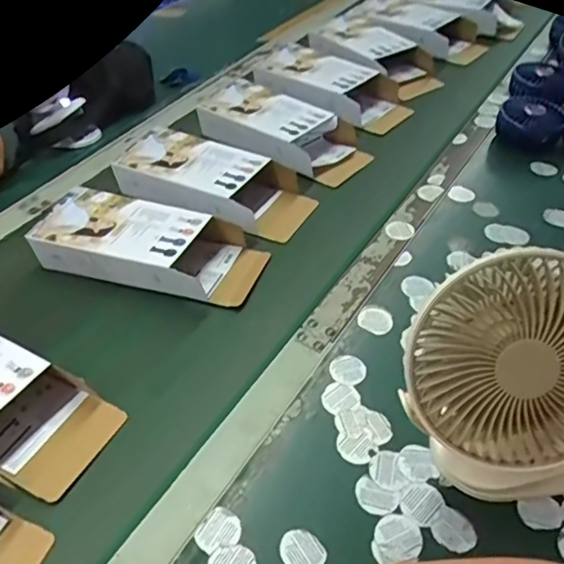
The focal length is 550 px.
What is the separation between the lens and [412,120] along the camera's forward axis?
761 millimetres

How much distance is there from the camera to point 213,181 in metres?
0.633

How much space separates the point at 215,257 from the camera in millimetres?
622

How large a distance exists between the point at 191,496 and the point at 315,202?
0.375m

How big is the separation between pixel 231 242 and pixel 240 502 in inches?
11.40

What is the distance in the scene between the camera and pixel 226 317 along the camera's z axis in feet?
1.853

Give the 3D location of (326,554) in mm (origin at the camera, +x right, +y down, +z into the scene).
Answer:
(32, 197, 397)

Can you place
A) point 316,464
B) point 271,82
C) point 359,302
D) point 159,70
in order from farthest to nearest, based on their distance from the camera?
1. point 159,70
2. point 271,82
3. point 359,302
4. point 316,464

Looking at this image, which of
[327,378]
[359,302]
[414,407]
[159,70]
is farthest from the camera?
[159,70]

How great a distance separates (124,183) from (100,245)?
0.149 metres

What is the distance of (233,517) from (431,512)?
150mm

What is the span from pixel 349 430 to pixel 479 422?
118 mm

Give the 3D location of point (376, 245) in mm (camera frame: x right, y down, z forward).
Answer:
(105, -41, 610)

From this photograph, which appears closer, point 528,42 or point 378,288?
point 378,288

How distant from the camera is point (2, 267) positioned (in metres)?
0.613

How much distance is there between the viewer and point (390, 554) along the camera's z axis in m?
0.396

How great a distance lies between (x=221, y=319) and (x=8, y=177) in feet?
1.343

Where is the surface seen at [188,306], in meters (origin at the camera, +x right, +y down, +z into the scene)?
(-0.099, 0.027, 0.583)

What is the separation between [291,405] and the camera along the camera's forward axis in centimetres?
48.2

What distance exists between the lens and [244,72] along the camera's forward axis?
0.876 metres

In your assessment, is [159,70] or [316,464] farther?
[159,70]

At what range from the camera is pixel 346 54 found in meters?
0.816

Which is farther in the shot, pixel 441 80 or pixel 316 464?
pixel 441 80
